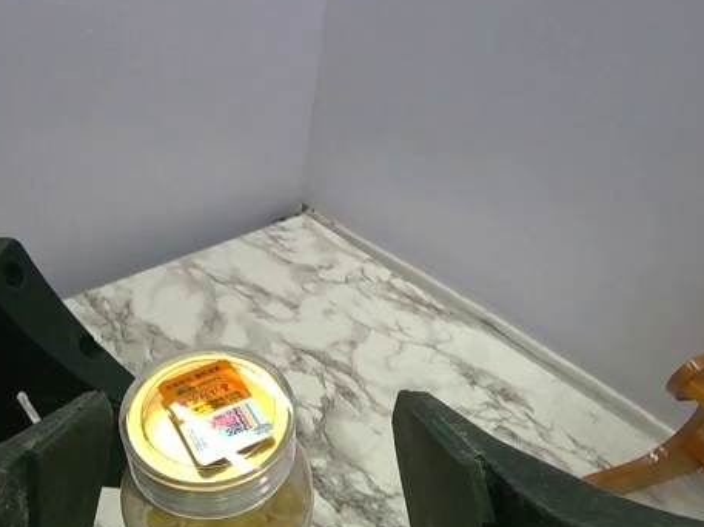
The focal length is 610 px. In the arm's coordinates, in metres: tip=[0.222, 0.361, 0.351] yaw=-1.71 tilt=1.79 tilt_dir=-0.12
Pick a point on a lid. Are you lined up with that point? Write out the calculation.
Lid: at (207, 416)
Spot straight below the gripper: (252, 402)
Offset right in the picture ~ -0.010 m
Offset up in the picture ~ -0.013 m
Picture right, in the arm's axes = (cos(yaw), sin(yaw)) = (cos(-1.71), sin(-1.71)) = (-0.139, -0.990)
Picture up, in the arm's axes = (-sin(yaw), cos(yaw)) = (0.990, -0.139)
Move = offset right * picture right + offset up * picture up = -0.010 * (-0.139, -0.990) + (-0.013) * (0.990, -0.139) = (-0.011, 0.012) m
Target = tip + move = (0.222, 0.361) + (-0.011, 0.012) = (0.211, 0.373) m
Length of the move = sqrt((-0.011)**2 + 0.012**2) = 0.016 m
Lined up (within 0.02 m)? 0.016 < 0.02, so yes
